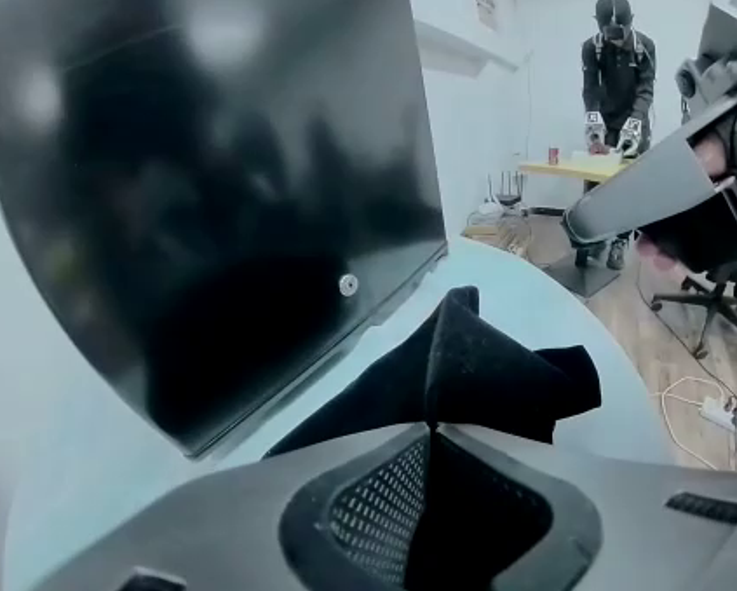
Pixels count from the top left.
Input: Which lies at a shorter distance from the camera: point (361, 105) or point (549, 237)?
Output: point (361, 105)
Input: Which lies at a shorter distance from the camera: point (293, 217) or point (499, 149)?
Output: point (293, 217)
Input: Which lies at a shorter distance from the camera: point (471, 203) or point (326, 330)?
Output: point (326, 330)
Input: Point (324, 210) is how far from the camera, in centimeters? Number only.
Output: 22.7
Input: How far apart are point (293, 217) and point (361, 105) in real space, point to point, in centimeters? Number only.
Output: 12.7
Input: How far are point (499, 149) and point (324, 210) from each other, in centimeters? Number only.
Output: 224.5
